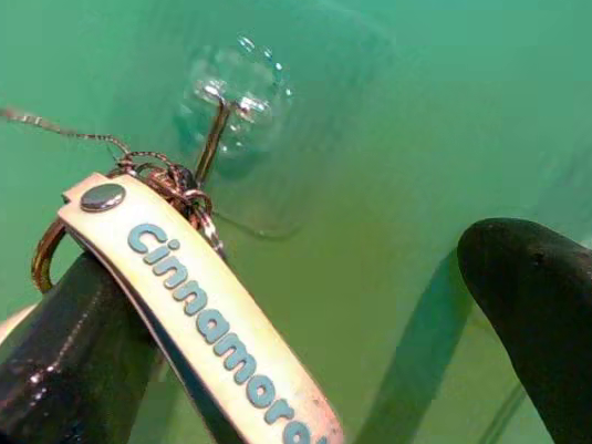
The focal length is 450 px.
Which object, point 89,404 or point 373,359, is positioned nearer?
point 89,404

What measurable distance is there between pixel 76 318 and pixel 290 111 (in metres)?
0.063

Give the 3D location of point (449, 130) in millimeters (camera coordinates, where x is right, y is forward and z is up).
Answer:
(36, 103, 21)

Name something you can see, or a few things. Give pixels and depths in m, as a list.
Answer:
- hook (219, 122): 0.104 m
- tag (208, 332): 0.071 m

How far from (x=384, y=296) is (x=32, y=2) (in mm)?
109

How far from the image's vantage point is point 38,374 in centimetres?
5.7

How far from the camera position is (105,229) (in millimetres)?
71

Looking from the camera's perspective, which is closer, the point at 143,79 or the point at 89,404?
the point at 89,404

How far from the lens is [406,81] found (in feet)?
0.328

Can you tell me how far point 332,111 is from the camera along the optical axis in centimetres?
10.3

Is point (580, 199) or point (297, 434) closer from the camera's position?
point (297, 434)

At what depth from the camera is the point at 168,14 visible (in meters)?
0.097

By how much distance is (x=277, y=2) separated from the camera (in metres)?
0.095

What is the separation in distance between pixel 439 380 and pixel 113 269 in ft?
0.293

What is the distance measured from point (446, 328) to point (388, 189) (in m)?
0.039

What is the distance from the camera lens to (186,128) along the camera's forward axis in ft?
0.345

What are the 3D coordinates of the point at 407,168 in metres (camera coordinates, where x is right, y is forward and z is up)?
(0.027, 0.107, 0.013)

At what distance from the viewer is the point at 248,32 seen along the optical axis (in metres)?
0.097
